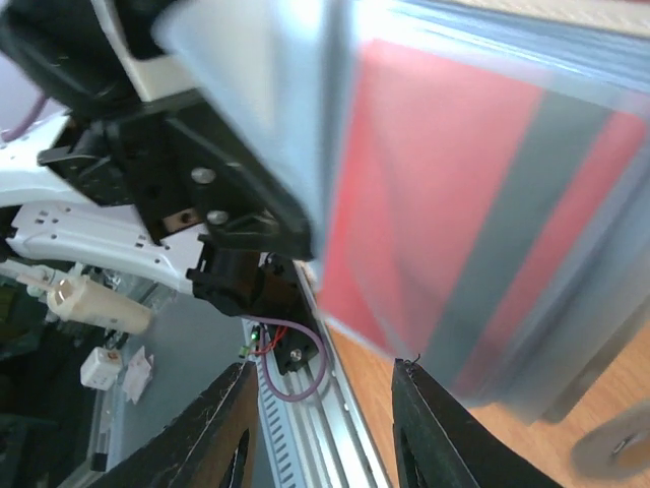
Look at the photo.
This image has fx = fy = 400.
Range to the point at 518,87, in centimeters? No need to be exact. 7
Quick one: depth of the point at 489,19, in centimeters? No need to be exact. 7
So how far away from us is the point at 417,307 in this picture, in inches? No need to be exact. 4
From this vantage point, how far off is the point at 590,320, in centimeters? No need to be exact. 8
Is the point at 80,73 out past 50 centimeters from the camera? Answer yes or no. no
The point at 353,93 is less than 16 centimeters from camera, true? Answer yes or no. yes
